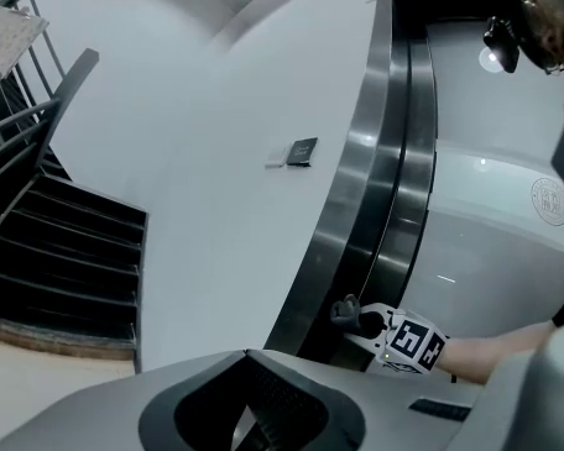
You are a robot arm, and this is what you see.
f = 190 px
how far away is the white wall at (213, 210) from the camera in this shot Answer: about 78.9 centimeters
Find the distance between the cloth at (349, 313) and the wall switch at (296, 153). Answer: about 48.3 centimeters
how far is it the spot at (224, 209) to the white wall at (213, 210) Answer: about 8.2 centimeters
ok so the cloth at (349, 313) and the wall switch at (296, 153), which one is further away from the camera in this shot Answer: the wall switch
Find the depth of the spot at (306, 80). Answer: about 71.4 centimeters
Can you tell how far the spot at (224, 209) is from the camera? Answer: about 74.2 centimeters
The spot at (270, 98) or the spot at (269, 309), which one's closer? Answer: the spot at (269, 309)
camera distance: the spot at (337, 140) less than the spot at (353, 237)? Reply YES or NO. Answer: NO
